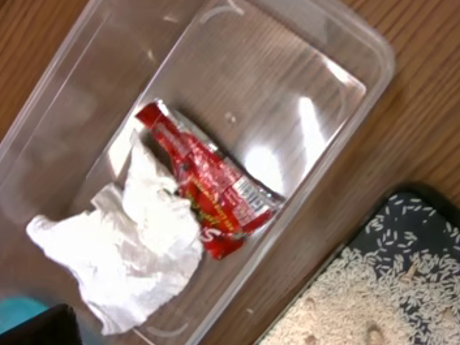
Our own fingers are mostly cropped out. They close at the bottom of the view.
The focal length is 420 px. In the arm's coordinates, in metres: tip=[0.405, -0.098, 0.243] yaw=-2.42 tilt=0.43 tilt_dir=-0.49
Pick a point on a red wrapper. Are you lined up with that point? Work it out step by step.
Red wrapper: pixel (236, 206)
Going straight down, the gripper lands at: (331, 209)
Offset right in the image: about -0.075 m
Offset up in the image: about 0.002 m
Image right, in the arm's axes = (cos(yaw), sin(yaw)) = (cos(-2.42), sin(-2.42)) = (-0.751, -0.661)
Image up, in the arm's axes = (-sin(yaw), cos(yaw)) = (0.661, -0.751)
Move = offset right * image right + offset up * image up = -0.075 * (-0.751, -0.661) + 0.002 * (0.661, -0.751) = (0.058, 0.048) m
Target = tip + move = (0.405, -0.098) + (0.058, 0.048) = (0.463, -0.050) m
Distance to move = sqrt(0.058^2 + 0.048^2) = 0.075 m
Lined up (within 0.02 m)? 0.075 >= 0.02, so no
